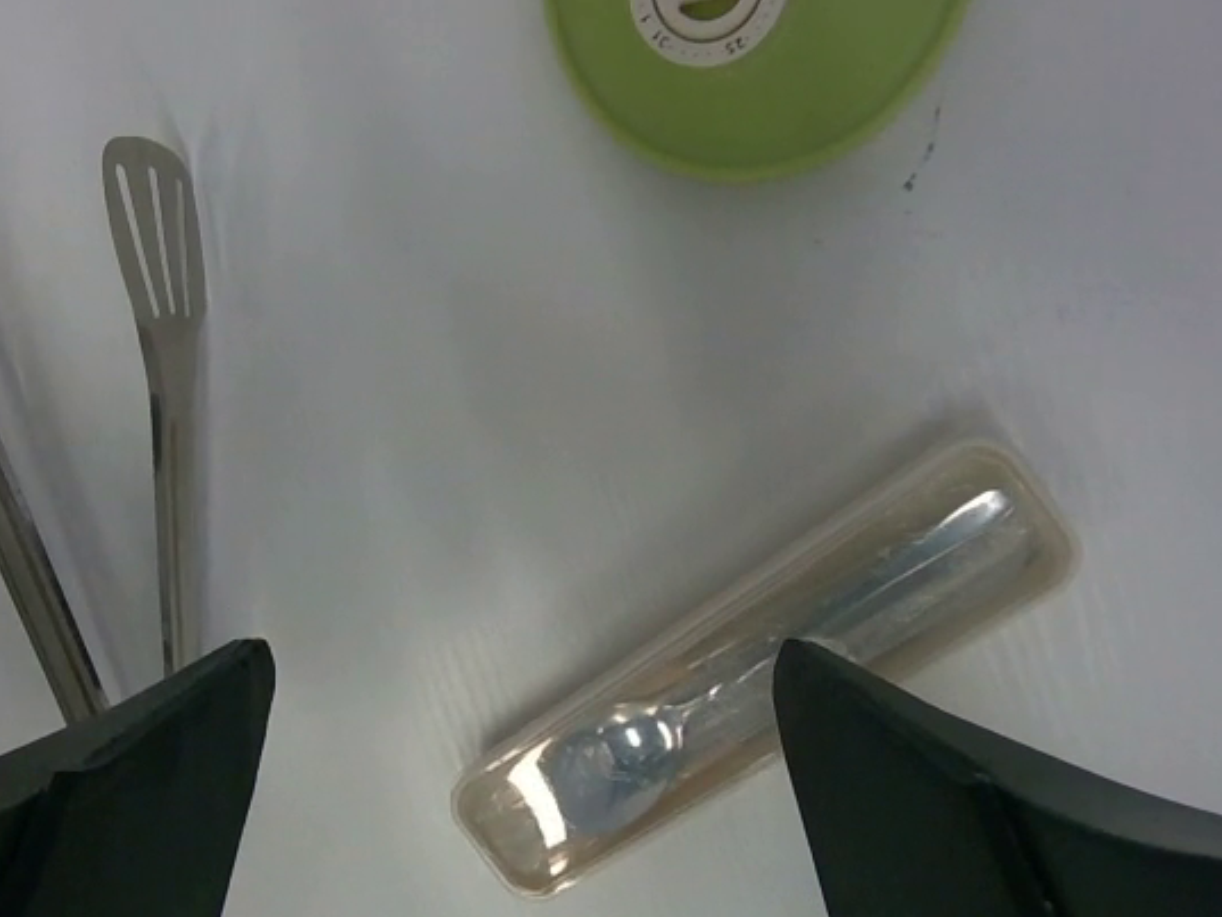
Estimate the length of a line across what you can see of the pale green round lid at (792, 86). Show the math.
Physical size ≈ 9.3 cm
Edge pixels: (576, 86), (918, 86)
Size in pixels = 918 - 576 = 342 px
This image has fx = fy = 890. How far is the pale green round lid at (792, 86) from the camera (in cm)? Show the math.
Distance = focal length · physical size / size in pixels = 890 · 9.3 / 342 = 24.2 cm
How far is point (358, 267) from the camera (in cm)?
29.0
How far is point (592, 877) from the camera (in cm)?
31.5
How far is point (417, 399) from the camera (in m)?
0.29
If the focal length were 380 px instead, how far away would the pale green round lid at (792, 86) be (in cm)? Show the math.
Distance = focal length · physical size / size in pixels = 380 · 9.3 / 342 = 10.3 cm
